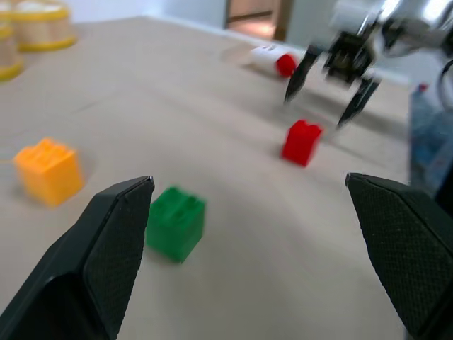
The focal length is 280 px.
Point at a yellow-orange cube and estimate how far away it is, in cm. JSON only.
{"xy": [47, 168], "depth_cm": 20.6}
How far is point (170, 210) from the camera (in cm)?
18.8
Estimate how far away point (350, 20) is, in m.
0.32
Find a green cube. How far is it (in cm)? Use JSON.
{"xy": [175, 226], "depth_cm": 18.0}
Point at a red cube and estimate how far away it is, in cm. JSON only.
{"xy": [304, 136], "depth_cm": 29.2}
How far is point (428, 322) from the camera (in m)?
0.06
